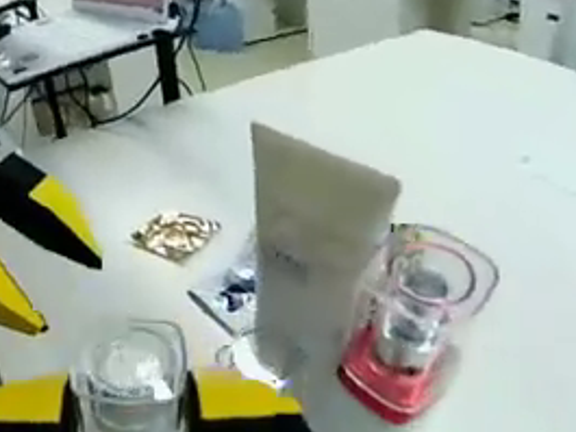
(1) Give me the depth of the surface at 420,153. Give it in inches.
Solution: 21.6 inches
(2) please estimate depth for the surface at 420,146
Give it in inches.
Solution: 22.1 inches
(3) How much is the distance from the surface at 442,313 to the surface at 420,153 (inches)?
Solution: 17.8 inches
